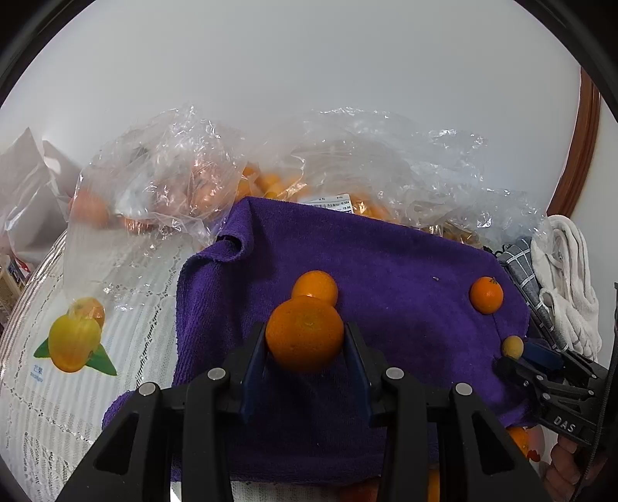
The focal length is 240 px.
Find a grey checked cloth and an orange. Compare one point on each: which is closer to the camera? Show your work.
Grey checked cloth: pixel (507, 258), depth ≈ 26.7 cm
Orange: pixel (303, 328), depth ≈ 10.2 cm
Comparison: 10.2 < 26.7
Closer to the camera: orange
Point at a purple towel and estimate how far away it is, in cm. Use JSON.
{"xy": [404, 283], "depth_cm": 21.6}
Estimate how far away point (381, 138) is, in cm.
25.3
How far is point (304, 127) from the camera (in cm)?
24.6
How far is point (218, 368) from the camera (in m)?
0.077
